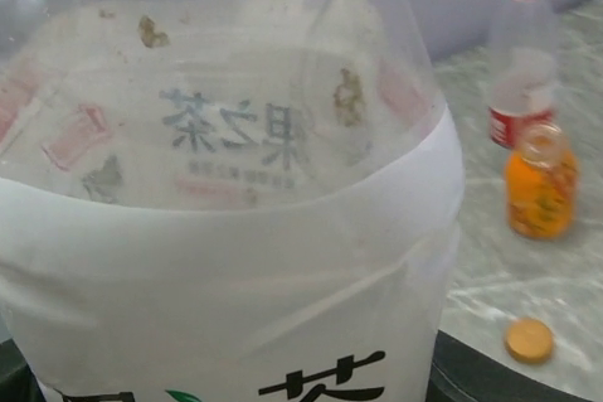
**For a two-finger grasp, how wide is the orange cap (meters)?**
about 0.04 m

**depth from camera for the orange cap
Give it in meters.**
about 0.48 m

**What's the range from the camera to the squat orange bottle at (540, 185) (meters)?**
about 0.50 m

